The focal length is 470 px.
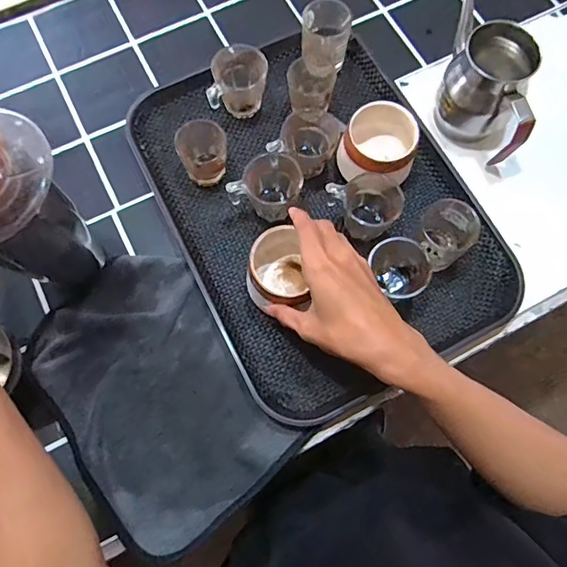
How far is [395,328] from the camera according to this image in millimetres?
358

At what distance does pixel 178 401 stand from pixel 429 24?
0.551 meters

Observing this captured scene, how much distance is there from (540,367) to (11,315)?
1475mm

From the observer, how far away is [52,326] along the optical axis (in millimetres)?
464

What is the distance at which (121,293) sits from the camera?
47.5 cm

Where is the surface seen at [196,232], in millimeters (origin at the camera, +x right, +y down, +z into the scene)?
(-92, -53, 495)

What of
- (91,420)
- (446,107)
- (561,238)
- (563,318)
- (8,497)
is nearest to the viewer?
(8,497)

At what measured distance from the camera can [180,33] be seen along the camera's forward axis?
57.6 centimetres

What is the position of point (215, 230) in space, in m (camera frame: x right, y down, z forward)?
(-0.072, -0.056, 0.499)

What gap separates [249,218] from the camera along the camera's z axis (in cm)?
50.5

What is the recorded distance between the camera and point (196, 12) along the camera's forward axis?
592mm

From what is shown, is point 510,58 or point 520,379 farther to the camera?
point 520,379

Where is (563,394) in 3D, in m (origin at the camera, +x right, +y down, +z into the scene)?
(0.861, 0.341, 1.442)

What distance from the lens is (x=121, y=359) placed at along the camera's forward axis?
456mm

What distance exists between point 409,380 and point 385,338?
1.38 inches

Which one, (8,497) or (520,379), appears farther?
(520,379)

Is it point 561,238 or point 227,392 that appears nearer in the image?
point 227,392

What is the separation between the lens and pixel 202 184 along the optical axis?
1.676ft

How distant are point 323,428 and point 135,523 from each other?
0.620ft

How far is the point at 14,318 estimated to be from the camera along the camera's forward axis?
1.519ft

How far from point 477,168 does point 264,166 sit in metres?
0.245

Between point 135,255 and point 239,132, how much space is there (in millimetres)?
184

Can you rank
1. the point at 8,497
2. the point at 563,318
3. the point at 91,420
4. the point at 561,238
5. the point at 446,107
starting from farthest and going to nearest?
the point at 563,318
the point at 561,238
the point at 446,107
the point at 91,420
the point at 8,497
